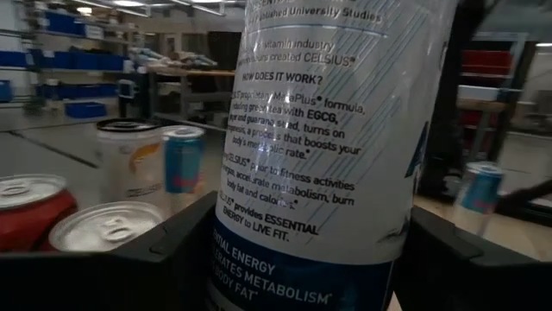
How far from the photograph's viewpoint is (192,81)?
378.6cm

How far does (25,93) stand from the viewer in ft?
12.660

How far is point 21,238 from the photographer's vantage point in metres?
0.169

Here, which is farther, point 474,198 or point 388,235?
point 474,198

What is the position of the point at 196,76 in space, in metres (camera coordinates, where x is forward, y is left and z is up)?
(3.807, 1.118, 1.116)

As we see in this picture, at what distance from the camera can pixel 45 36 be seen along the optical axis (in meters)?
3.788

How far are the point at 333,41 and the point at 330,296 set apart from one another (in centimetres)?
5.9

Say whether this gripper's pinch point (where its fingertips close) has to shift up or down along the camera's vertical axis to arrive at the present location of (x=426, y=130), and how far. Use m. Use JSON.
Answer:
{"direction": "up", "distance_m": 0.026}

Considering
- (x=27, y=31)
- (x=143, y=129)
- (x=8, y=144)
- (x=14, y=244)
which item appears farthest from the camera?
(x=27, y=31)

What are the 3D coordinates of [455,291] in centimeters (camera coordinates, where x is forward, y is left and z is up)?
(6.3, -4.1, -3.0)

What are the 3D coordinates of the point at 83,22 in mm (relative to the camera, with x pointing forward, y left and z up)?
(3960, 2795, 1939)

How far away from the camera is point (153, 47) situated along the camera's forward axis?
443.6 cm

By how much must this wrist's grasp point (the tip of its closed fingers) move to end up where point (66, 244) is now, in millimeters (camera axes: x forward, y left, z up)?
(34, 120, -26)

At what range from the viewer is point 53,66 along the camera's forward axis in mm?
3798

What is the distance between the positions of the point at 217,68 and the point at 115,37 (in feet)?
5.513

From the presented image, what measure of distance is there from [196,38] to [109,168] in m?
4.783

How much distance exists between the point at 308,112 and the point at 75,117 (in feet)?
16.794

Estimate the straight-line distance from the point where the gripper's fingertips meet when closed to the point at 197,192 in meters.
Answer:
0.259

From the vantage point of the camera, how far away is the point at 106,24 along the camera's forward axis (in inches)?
168.02

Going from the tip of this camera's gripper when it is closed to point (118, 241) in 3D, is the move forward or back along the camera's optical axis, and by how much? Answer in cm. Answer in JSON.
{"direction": "forward", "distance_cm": 4.3}

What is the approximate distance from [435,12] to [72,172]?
3204 mm

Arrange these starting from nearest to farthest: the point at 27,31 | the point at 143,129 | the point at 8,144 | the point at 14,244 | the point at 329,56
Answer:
the point at 329,56, the point at 14,244, the point at 143,129, the point at 8,144, the point at 27,31

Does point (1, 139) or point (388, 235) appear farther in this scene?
point (1, 139)

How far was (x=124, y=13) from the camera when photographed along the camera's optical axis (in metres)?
4.356

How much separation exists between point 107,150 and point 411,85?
0.800ft

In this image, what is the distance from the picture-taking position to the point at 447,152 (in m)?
0.613

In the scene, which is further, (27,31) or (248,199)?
(27,31)
